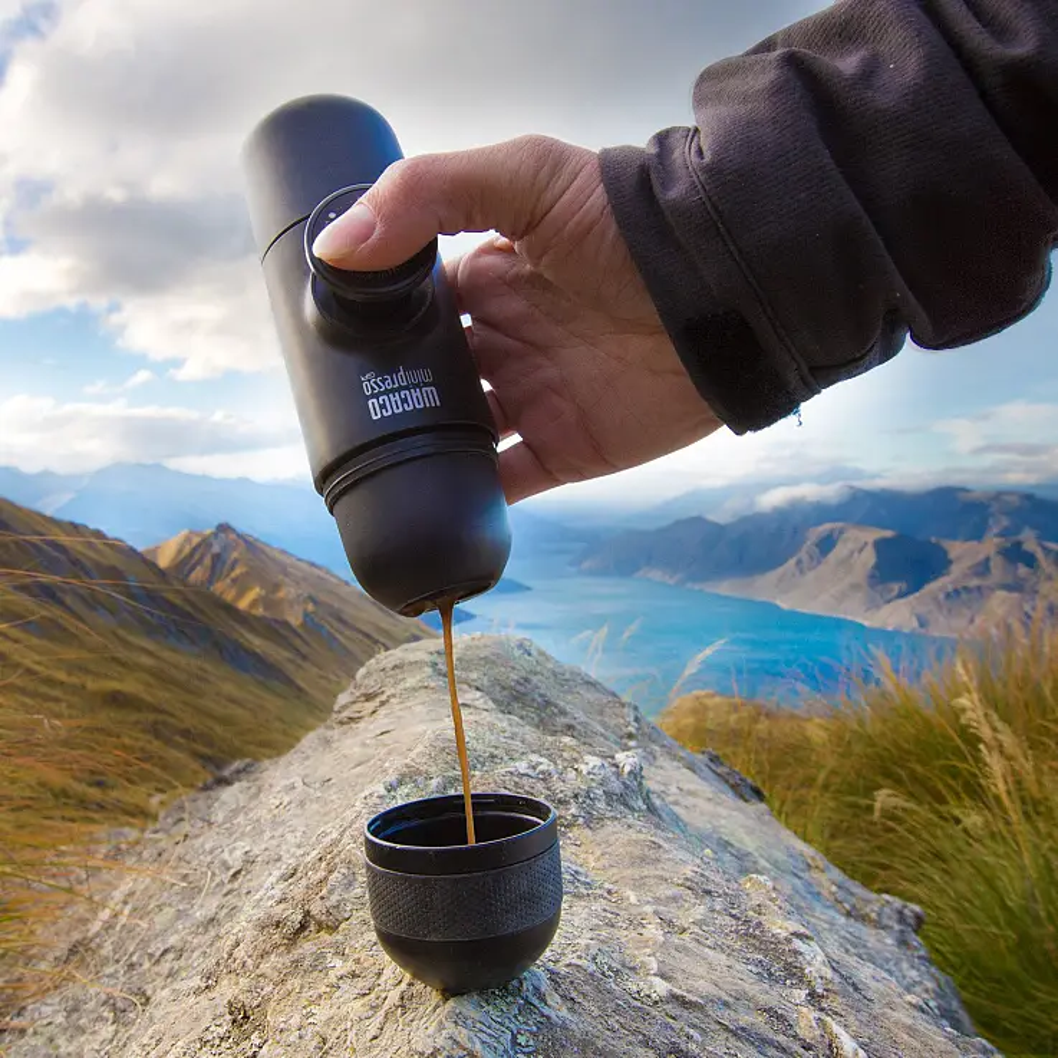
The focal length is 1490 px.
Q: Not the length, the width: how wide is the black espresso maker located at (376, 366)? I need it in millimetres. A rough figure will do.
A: 60 millimetres
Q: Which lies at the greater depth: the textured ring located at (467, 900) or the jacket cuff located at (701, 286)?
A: The jacket cuff
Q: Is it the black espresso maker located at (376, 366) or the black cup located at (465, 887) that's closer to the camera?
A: The black cup
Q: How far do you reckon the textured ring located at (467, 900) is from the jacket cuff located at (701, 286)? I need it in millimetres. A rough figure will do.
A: 231 millimetres
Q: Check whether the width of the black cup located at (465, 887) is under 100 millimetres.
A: Yes
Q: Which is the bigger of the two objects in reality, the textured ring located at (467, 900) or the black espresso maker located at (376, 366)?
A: The black espresso maker
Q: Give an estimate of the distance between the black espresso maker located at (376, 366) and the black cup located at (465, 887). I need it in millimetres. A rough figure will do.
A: 181 millimetres
